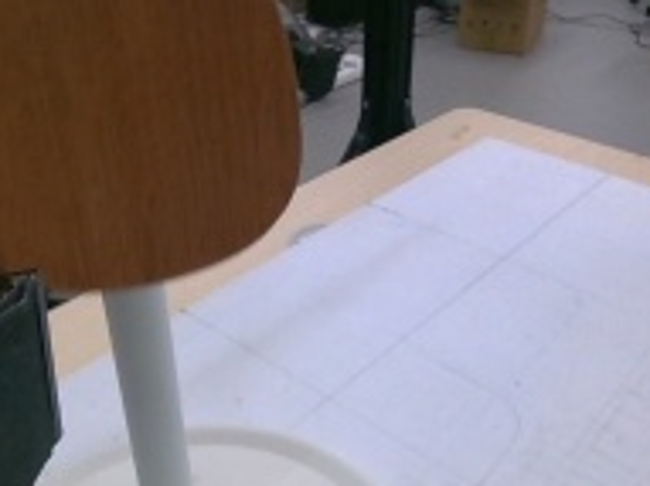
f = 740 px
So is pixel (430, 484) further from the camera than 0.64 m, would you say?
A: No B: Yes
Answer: A: No
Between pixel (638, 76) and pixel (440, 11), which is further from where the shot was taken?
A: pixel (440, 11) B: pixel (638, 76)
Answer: A: pixel (440, 11)
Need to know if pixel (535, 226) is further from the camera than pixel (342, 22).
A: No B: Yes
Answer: A: No
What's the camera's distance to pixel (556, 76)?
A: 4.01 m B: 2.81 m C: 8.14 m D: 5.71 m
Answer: B: 2.81 m
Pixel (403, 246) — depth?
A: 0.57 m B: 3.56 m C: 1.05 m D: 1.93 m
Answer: A: 0.57 m
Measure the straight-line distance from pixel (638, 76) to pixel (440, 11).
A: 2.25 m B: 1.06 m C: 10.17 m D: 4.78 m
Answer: B: 1.06 m
